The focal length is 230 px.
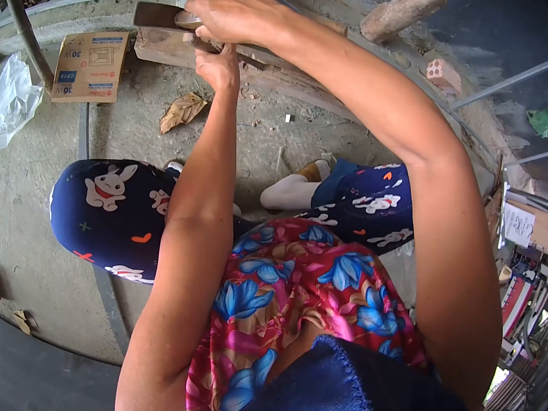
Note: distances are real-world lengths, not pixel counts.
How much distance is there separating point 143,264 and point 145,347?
0.389 ft

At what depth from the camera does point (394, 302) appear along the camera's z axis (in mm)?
189

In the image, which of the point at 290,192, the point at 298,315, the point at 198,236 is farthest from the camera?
the point at 290,192

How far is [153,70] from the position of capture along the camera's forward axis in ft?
1.487

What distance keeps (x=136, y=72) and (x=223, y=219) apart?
0.474 metres

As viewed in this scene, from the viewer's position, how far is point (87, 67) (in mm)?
331

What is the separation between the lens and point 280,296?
0.704 feet

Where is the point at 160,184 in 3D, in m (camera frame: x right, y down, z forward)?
(-0.139, -0.026, 0.261)

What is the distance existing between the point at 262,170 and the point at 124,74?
1.512ft

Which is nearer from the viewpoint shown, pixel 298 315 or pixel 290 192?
pixel 298 315

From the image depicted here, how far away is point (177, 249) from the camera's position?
22.0cm

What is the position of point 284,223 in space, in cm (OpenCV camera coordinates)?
(1.8, 2.9, 37.6)

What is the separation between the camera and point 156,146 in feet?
1.685

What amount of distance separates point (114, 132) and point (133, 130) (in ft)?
0.169

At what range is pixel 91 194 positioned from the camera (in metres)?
0.172

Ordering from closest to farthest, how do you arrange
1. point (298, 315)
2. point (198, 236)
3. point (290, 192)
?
point (298, 315) < point (198, 236) < point (290, 192)

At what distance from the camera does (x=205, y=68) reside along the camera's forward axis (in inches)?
12.74

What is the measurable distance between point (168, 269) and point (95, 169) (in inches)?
5.11

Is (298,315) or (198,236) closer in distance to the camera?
(298,315)

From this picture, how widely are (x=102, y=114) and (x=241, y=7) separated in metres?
0.495

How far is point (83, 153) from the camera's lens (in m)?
0.412

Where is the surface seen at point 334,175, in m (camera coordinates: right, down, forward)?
(0.138, -0.067, 0.517)
